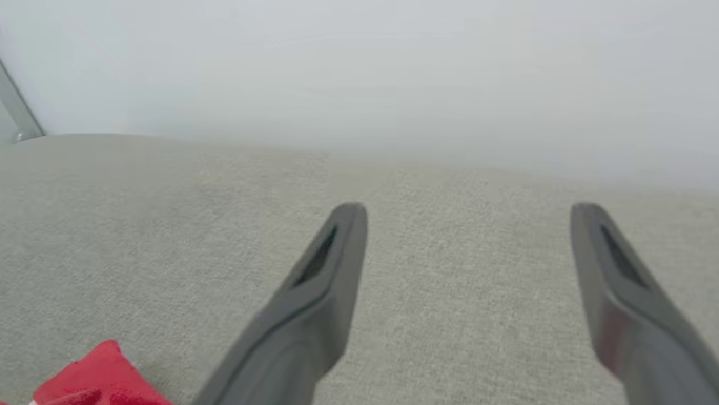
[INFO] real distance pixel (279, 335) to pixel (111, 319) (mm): 326
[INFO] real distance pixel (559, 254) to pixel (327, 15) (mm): 430
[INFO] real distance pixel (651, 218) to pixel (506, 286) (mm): 136
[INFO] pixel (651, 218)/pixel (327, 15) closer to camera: pixel (651, 218)
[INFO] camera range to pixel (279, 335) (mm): 81
